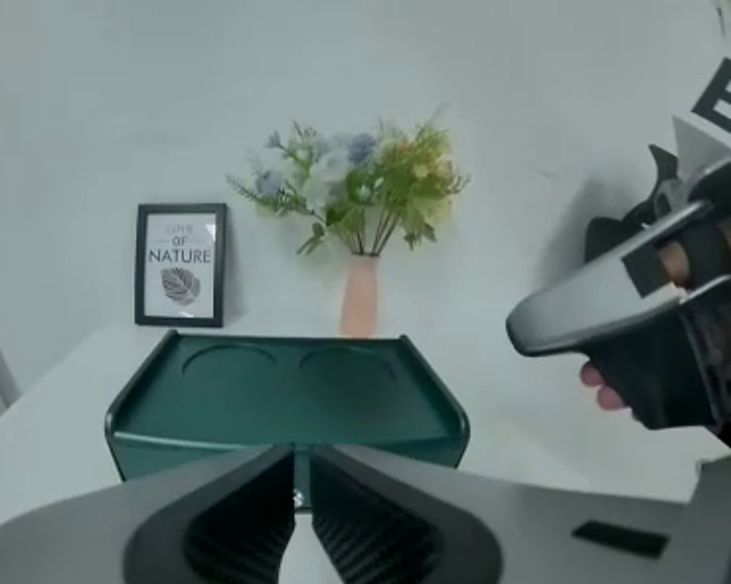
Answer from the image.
the depth at the point at [125, 306]?
1. 43 centimeters
2. 90 centimeters
1
Along the viewing direction, how far away is the point at [267, 417]?
1. 9 centimeters
2. 19 centimeters
2
The point at [83, 241] is less than 20 centimeters from camera, true?
1. No
2. Yes
1
How far into the scene is the point at [119, 97], counting from the camera?
1. 33 centimeters
2. 67 centimeters
3. 134 centimeters
4. 268 centimeters
1
Depth of the point at [129, 328] from the viewer?
1. 25 centimeters
2. 38 centimeters
2
In this picture, how far from the camera is the point at [287, 383]?
1. 70 centimeters
2. 40 centimeters
3. 22 centimeters
3
how far is it the point at [125, 306] to the point at [267, 417]
1. 89 centimeters
2. 45 centimeters
3. 175 centimeters
4. 347 centimeters
2
Camera-to-point at [538, 334] range?
1. 4 centimeters
2. 14 centimeters
3. 6 centimeters
4. 9 centimeters
2
